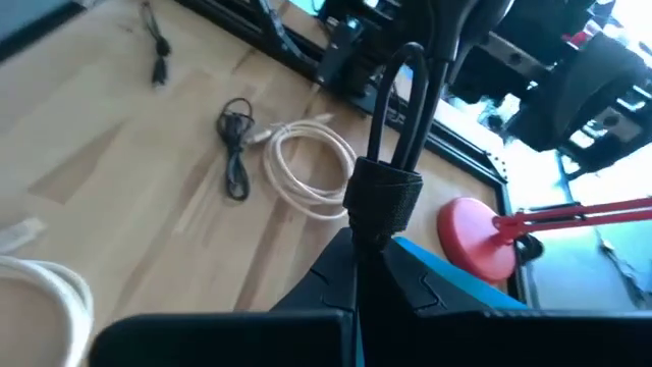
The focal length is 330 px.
- By how much does the camera's distance to the spot at pixel x=259, y=109 exceed its distance to the spot at pixel x=211, y=240?
A: 7.7 cm B: 20.8 cm C: 4.7 cm D: 12.6 cm
- D
- Say whether the spot at pixel x=572, y=21 is located less than 26 cm from the camera that shot this.
A: Yes B: No
- A
- please estimate depth for the spot at pixel x=276, y=282
A: 8.3 cm B: 77.6 cm C: 36.9 cm D: 17.5 cm
- C
- Say the depth of the spot at pixel x=451, y=150.
A: 41.6 cm B: 65.2 cm C: 26.6 cm D: 17.0 cm
- B
